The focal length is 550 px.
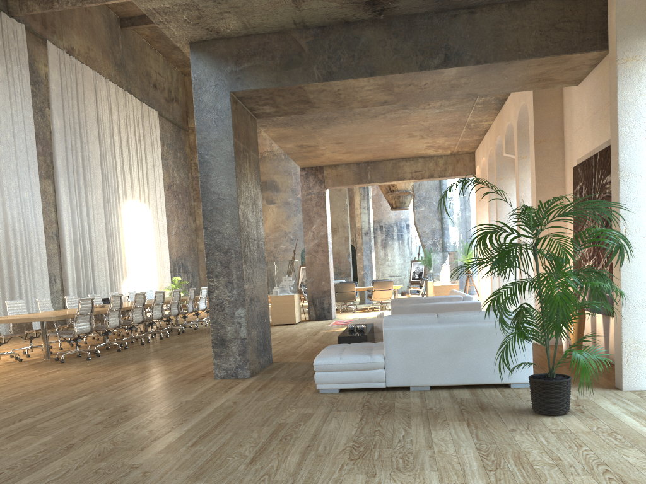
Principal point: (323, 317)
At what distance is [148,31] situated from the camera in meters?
22.8

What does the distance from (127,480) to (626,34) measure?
508cm

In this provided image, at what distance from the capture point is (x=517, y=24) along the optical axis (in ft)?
18.9

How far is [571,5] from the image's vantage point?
223 inches

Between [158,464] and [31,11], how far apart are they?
16.4m

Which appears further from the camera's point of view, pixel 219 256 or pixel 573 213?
pixel 219 256

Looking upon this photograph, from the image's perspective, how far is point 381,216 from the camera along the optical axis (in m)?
26.9

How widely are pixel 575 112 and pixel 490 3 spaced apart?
1939mm

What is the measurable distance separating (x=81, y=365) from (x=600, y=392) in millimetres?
7082

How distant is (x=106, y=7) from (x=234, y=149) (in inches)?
732

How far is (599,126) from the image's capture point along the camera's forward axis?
609 centimetres

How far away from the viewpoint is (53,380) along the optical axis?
7.11 metres

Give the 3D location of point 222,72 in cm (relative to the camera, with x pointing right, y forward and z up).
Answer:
(-113, 623, 275)

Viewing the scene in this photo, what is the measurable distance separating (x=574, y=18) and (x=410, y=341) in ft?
12.3

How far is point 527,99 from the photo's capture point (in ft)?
25.4

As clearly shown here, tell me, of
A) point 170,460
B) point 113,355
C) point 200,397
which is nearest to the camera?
point 170,460

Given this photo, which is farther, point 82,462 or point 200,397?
point 200,397

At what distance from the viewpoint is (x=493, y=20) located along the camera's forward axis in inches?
228

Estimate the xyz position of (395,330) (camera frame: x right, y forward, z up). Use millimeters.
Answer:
(689, 5242, -129)

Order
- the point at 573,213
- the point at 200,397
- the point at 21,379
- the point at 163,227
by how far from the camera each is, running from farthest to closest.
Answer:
the point at 163,227 > the point at 21,379 > the point at 200,397 > the point at 573,213

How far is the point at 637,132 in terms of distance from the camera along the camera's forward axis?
4.61 m

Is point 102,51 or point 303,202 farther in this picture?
point 102,51

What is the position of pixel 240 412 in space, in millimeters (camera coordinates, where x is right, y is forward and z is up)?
(-717, 4829, -833)
